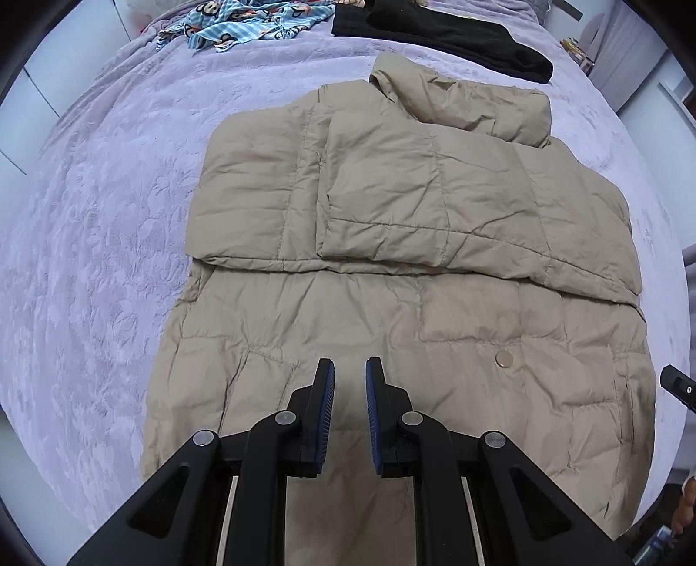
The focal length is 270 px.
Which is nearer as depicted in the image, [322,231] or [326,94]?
[322,231]

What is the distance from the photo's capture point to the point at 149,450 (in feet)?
0.46

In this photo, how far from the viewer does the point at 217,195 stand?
190mm

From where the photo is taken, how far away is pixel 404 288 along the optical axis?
0.20 metres

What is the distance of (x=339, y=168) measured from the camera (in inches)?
7.63

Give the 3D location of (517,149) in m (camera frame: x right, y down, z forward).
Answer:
(0.172, -0.152, 0.204)

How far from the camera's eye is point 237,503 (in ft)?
0.14

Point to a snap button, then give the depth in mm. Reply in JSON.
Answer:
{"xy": [504, 358], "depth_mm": 174}

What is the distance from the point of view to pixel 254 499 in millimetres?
44

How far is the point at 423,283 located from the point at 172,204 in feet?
0.85

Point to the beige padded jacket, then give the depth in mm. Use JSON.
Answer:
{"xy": [391, 270], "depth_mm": 199}

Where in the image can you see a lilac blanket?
[108, 209]

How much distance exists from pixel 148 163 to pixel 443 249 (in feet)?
1.17

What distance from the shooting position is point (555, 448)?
0.14m

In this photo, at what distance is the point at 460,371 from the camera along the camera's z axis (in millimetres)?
166

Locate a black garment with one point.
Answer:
[457, 39]

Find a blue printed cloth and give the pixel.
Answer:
[244,21]

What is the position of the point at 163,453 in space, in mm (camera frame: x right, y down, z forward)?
(-141, 118, 141)

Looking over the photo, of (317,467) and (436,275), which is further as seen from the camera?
(436,275)

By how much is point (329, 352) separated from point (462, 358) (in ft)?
0.30

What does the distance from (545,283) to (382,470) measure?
207mm

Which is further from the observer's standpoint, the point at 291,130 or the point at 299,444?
the point at 291,130
